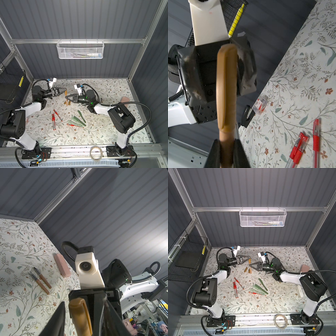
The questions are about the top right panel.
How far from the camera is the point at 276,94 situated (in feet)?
1.583

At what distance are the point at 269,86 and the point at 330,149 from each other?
31.7 centimetres

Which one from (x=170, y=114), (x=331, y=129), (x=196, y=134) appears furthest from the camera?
(x=196, y=134)

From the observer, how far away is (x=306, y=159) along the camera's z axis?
0.951ft

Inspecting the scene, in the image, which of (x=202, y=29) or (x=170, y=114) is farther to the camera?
(x=170, y=114)

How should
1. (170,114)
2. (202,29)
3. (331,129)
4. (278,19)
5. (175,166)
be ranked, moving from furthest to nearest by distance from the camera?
1. (278,19)
2. (175,166)
3. (331,129)
4. (170,114)
5. (202,29)

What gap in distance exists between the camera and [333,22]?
16.00 inches

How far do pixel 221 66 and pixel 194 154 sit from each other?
411 millimetres

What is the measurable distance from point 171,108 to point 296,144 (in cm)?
30.5

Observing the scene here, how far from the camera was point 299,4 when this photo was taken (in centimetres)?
57.4

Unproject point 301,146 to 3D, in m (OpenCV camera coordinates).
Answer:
(0.111, 0.138, 0.305)

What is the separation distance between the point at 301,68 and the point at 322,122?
0.188 m

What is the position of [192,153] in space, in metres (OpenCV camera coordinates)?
(-0.198, 0.218, 0.355)

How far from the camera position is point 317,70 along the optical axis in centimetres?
37.4

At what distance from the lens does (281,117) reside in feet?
1.334

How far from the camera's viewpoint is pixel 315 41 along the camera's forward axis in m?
0.434

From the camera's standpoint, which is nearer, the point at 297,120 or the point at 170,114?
the point at 170,114

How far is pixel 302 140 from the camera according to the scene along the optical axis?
0.310 meters

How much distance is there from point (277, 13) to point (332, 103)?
17.28 inches

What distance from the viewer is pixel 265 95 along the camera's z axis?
55.0 centimetres

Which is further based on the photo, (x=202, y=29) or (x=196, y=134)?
(x=196, y=134)

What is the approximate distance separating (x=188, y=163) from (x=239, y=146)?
1.171 ft

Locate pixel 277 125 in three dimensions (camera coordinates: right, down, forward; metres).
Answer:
(0.078, 0.128, 0.407)
